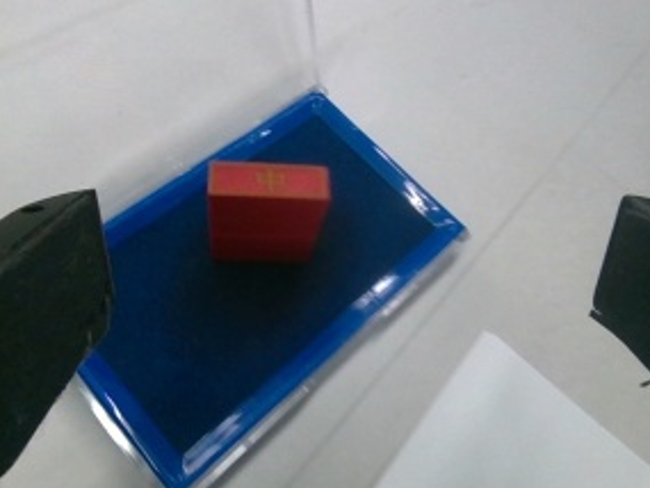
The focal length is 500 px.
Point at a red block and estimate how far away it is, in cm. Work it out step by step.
Pixel: (267, 197)
Opposite edges: (210, 212), (327, 212)
Apparent size = 327 − 210 = 117 px
Actual size ≈ 3.3 cm
Distance = focal length × actual size / apparent size = 500 × 3.3 / 117 = 14.1 cm
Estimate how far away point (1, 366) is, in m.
0.06
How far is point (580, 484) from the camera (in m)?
0.17
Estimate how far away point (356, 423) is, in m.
0.16
